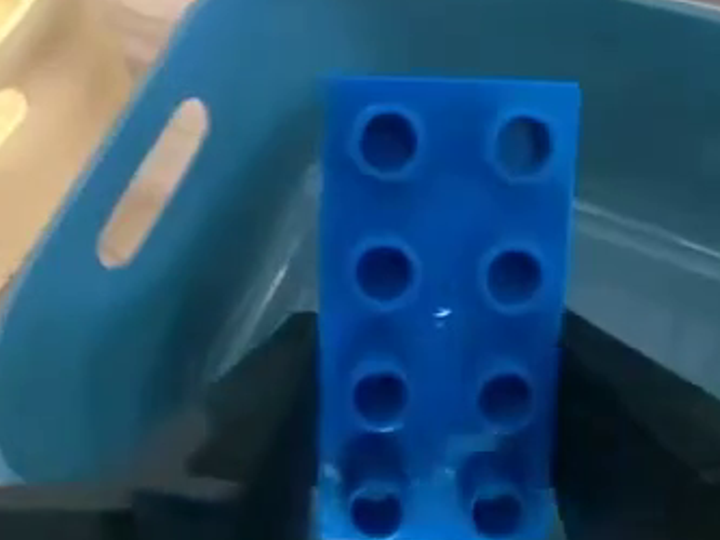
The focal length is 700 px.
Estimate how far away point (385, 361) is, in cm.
8.9
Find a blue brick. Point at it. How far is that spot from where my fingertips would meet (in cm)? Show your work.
Where the fingertips would meet: at (418, 337), depth: about 10.9 cm
Blue brick: at (450, 152), depth: about 8.5 cm
Forward = object depth - fingertip depth = 8.5 - 10.9 = -2.4 cm
Right of the fingertips: about 0.2 cm
Down from the fingertips: about -2.6 cm
Total distance = sqrt(forward^2 + right^2 + down^2) = sqrt((-2.4)^2 + 0.2^2 + (-2.6)^2) = 3.5 cm
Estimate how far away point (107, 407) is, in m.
0.18
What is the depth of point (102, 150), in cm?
16.7
